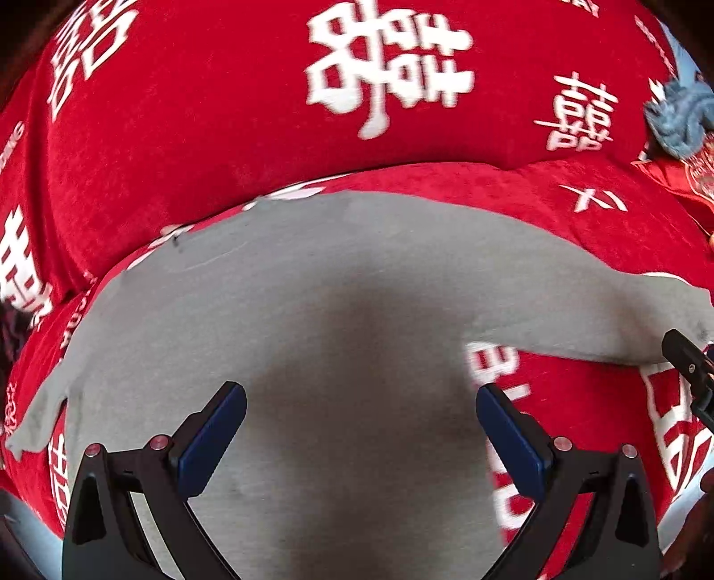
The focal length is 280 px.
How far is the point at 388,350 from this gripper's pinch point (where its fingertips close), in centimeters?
3.9

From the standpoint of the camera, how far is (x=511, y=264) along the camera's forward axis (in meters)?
0.19

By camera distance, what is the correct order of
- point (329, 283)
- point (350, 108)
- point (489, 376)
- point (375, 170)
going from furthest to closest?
1. point (375, 170)
2. point (350, 108)
3. point (329, 283)
4. point (489, 376)

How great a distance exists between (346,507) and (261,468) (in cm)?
5.3

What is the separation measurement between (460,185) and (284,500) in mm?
331

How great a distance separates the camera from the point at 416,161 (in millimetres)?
315

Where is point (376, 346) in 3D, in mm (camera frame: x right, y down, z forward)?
(10, 26, 167)

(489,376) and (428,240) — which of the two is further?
(428,240)

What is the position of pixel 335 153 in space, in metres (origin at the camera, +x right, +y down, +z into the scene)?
(-0.028, -0.174, 0.283)

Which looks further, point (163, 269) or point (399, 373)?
point (163, 269)

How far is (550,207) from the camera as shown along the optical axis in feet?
0.90

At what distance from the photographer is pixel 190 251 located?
0.27 m

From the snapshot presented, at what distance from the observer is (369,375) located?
0.16 metres

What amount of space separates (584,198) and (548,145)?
0.360 ft

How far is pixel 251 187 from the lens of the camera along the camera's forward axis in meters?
0.30

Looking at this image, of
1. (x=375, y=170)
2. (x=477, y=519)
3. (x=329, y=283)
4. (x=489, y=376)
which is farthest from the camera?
(x=375, y=170)

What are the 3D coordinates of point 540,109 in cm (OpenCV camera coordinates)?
(25.6, -27.6, 25.2)

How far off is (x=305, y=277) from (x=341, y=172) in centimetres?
18.5

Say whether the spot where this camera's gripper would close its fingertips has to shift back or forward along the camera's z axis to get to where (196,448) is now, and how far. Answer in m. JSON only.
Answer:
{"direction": "back", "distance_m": 0.066}

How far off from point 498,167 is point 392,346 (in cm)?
33.9

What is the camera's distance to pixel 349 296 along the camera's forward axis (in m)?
0.19

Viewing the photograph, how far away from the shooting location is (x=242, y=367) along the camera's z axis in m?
0.17

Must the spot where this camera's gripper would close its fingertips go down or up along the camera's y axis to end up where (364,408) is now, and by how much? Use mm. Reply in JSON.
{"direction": "down", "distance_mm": 23}

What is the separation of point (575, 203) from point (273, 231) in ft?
1.25

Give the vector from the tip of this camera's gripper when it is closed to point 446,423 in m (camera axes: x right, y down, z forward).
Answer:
(0.046, 0.028, 0.001)

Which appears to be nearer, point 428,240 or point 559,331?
point 559,331

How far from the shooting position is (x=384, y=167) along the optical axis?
1.056 ft
